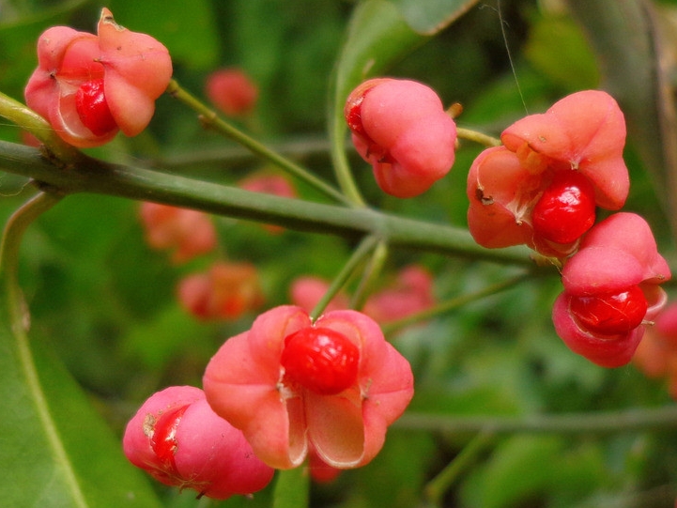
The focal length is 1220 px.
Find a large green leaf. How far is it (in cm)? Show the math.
Position in the image: (23, 414)
Opposite edges: (11, 220), (56, 504)
Size in pixels = sqrt((56 - 11)**2 + (504 - 220)**2) = 288 px
Real size ~ 2.1 cm
Distance from the camera = focal length * real size / size in pixels = 1220 * 2.1 / 288 = 8.9 cm
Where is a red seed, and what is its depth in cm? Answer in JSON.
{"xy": [610, 311], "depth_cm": 8.0}
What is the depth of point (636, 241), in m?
0.080
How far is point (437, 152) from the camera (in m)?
0.080
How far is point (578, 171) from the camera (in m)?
0.081
